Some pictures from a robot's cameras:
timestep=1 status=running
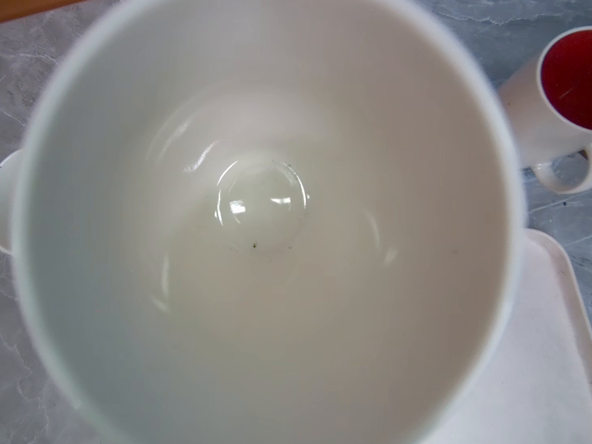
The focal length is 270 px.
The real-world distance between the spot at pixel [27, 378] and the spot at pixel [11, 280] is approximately 10.8 centimeters.
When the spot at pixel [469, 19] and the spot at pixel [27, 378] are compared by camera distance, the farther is the spot at pixel [469, 19].
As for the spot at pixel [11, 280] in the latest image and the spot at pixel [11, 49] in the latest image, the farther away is the spot at pixel [11, 49] in the latest image.
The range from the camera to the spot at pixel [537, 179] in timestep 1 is 30.2 centimeters.
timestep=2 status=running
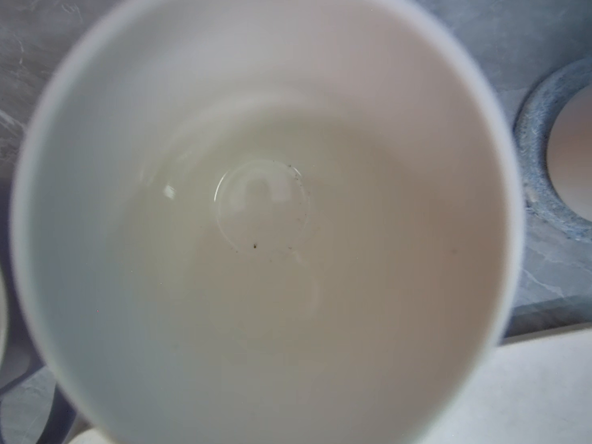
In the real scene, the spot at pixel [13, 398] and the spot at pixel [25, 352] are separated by 14.0 centimeters, point to point.
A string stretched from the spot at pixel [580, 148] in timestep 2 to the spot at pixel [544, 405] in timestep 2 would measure 15.5 centimeters.
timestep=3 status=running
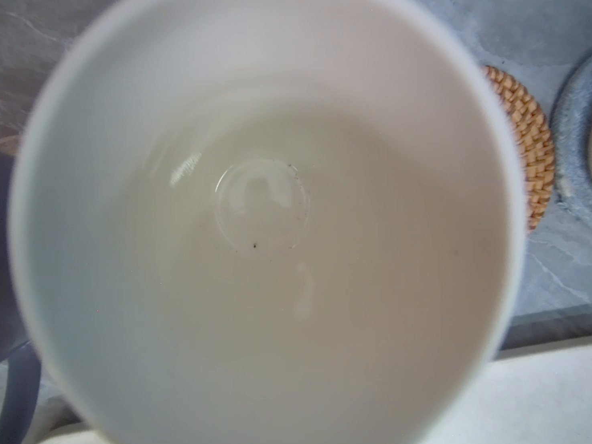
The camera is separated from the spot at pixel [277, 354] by 7.5 centimeters.
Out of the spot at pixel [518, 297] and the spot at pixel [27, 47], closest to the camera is the spot at pixel [27, 47].
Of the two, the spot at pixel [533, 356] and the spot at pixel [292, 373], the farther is the spot at pixel [533, 356].
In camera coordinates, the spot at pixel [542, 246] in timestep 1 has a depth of 29.7 centimeters.
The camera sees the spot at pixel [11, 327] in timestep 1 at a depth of 28.1 centimeters.
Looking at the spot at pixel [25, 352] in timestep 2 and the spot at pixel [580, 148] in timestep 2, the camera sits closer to the spot at pixel [25, 352] in timestep 2.
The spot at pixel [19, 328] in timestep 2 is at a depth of 7.8 centimeters.
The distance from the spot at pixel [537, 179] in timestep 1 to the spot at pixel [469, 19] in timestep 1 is 19.0 centimeters.
